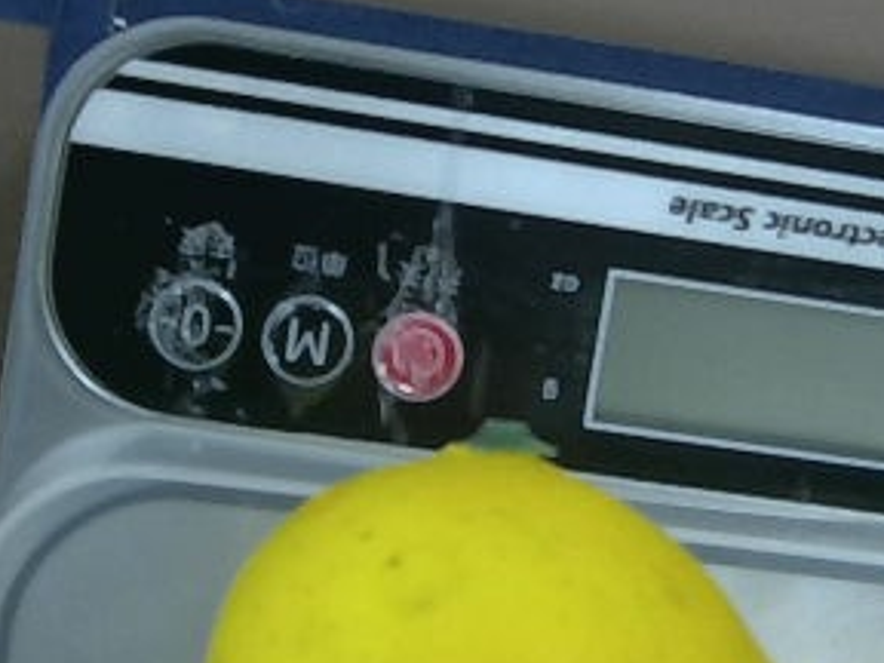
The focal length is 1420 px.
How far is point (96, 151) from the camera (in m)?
0.190
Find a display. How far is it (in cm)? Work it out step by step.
Position in the image: (787, 376)
Edge pixels: (779, 451), (800, 299)
Apparent size = √((800 - 779)² + (451 - 299)²) = 153 px
True size ≈ 2.1 cm
Distance from the camera = focal length × true size / apparent size = 1420 × 2.1 / 153 = 19.5 cm
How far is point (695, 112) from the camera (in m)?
0.197
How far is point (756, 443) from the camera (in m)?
0.198
